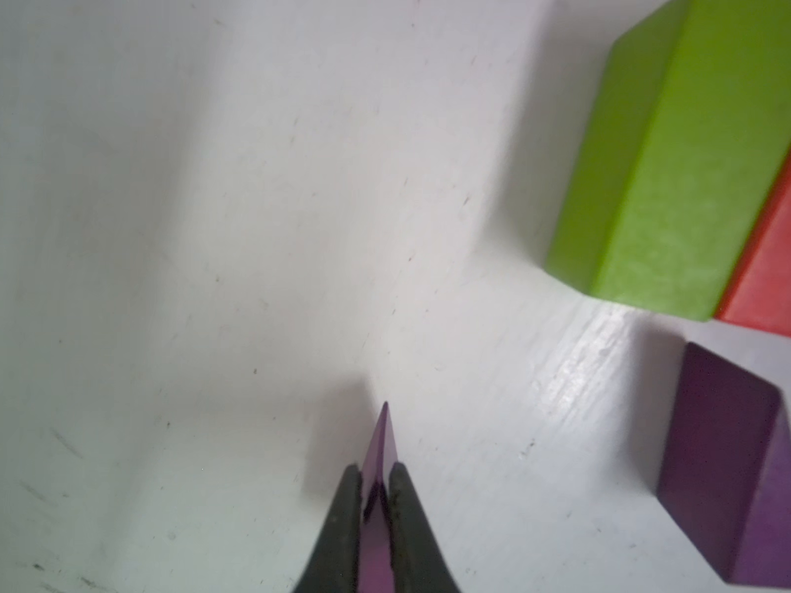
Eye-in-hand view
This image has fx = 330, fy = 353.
How does the arm need to move the fingertips, in the gripper frame, to reach the green block?
Answer: 2.6 in right, 3.7 in up and 0.6 in forward.
